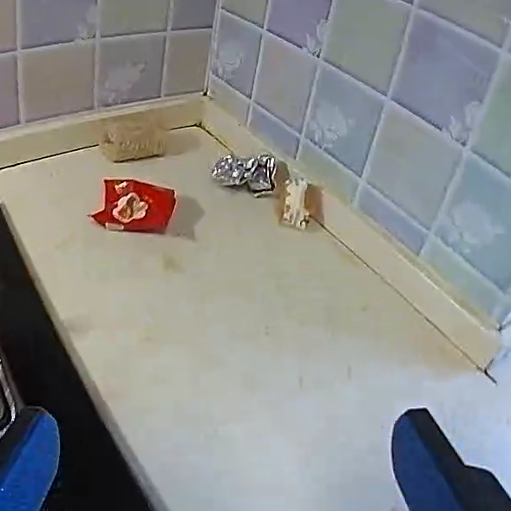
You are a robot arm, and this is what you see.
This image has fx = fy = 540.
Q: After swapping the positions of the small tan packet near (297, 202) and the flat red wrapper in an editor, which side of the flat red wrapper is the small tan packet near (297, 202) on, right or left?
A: left
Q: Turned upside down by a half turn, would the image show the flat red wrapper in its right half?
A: yes
